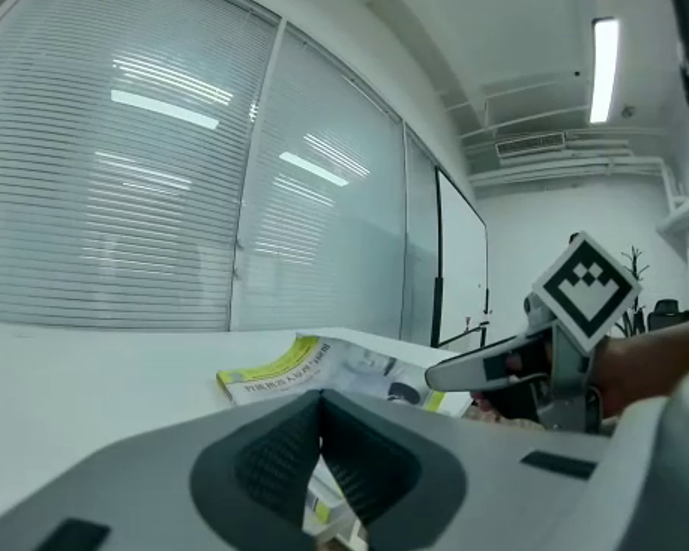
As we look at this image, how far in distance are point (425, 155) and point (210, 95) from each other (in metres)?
1.73

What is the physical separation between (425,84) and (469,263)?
6.791 feet

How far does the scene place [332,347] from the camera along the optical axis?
342mm

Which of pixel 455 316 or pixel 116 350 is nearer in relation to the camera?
pixel 116 350

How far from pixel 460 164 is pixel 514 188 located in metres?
0.93

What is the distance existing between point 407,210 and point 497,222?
221.7 centimetres

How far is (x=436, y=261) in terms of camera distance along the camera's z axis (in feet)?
5.99

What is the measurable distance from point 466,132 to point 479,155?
40.4 centimetres

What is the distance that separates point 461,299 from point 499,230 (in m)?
2.30

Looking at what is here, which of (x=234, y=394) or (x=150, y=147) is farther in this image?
(x=150, y=147)

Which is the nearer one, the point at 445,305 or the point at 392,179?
the point at 445,305

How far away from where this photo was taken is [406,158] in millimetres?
1499

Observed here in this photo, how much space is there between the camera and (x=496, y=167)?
9.154 feet

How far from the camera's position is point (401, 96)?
5.089 ft

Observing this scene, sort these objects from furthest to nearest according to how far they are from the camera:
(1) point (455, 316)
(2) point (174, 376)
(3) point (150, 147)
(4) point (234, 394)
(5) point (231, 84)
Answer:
(1) point (455, 316) > (5) point (231, 84) > (3) point (150, 147) > (2) point (174, 376) > (4) point (234, 394)

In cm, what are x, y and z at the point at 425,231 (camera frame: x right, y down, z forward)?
(61.7, -32.8, 168.2)

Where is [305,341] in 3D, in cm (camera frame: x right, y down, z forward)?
(-6.6, 11.4, 37.5)

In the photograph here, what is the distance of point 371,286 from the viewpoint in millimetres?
1166

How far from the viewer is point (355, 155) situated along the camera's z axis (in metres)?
1.09

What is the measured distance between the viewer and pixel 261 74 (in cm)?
69.8

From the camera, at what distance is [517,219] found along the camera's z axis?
8.792 ft

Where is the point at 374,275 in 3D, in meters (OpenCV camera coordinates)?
(0.157, 0.000, 1.185)

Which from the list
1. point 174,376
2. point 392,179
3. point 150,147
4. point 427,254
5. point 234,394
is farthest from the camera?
point 427,254
